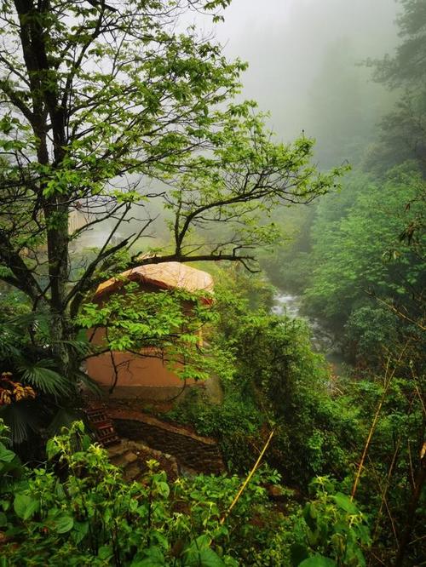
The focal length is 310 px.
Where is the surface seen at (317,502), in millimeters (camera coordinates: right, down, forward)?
(552, 1161, 1627)

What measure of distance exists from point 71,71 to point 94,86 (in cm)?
39

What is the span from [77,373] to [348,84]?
230 ft

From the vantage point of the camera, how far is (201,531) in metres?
2.12

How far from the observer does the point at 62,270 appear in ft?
20.1

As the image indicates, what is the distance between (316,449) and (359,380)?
7912 mm

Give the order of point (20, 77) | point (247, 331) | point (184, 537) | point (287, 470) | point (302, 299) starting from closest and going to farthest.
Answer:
point (184, 537), point (20, 77), point (287, 470), point (247, 331), point (302, 299)

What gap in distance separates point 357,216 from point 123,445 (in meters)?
18.1

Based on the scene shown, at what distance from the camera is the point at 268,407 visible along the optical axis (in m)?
9.16

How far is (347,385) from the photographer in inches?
469

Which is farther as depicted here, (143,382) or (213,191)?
(143,382)

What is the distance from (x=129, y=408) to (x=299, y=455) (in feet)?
16.0

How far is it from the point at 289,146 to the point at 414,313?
518 inches

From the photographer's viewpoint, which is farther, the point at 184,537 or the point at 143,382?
the point at 143,382

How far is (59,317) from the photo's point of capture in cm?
589

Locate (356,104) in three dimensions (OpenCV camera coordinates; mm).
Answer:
(25236, -31526, 54062)

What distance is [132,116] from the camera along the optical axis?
4.63 m

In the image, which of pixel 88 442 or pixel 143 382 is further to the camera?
pixel 143 382

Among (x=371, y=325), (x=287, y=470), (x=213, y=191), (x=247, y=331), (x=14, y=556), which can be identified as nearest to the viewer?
(x=14, y=556)

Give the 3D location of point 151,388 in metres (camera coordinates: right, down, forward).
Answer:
(-1.99, 3.38, 9.89)

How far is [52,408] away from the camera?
5191mm

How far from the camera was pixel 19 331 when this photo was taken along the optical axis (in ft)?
17.5

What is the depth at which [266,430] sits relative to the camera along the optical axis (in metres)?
8.77
